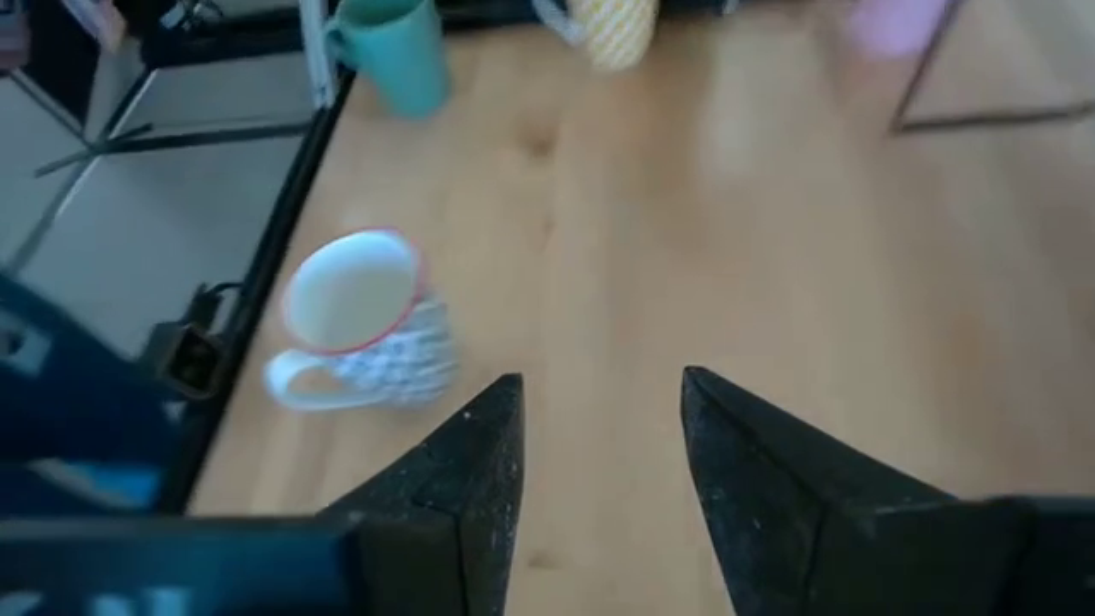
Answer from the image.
Q1. How wide is the patterned mug at pixel <366, 319>, so I know how far to open the claw, in cm?
A1. Around 9 centimeters

Q2. Which one's further back, the patterned mug at pixel <366, 319> or the light blue mug at pixel <385, 41>?
A2. The light blue mug

Q3. What depth does the camera see the handle at pixel <295, 361> at, in cm?
A3. Around 31 centimeters

